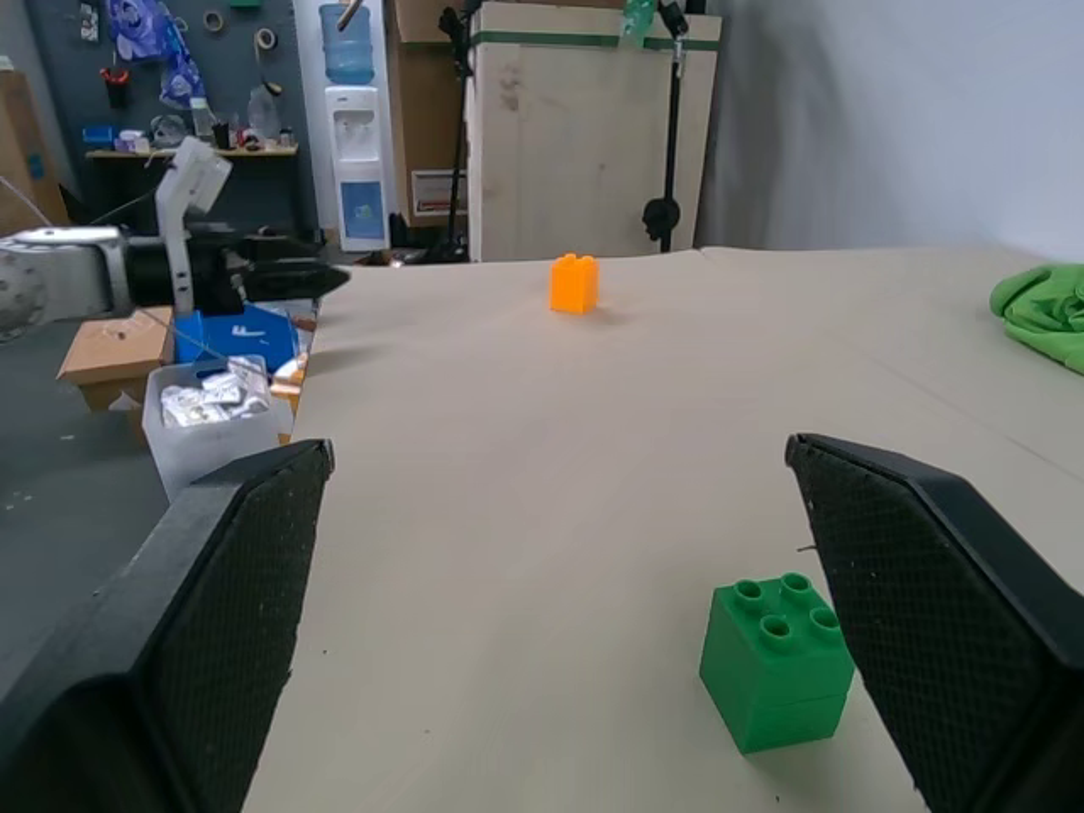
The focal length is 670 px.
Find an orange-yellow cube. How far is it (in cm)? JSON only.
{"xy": [573, 288], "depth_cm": 55.2}
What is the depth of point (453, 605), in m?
0.251
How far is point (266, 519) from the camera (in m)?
0.078
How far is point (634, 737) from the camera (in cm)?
20.2
